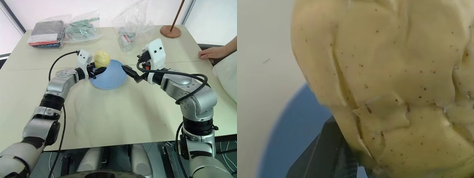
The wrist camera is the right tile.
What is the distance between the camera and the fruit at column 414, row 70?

5.4 cm

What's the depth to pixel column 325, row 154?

6.7 cm

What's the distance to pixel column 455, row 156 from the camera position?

5.9 cm

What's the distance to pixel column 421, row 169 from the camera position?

6.1 cm

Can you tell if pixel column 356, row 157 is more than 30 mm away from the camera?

yes

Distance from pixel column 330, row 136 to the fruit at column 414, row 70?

3.3 cm

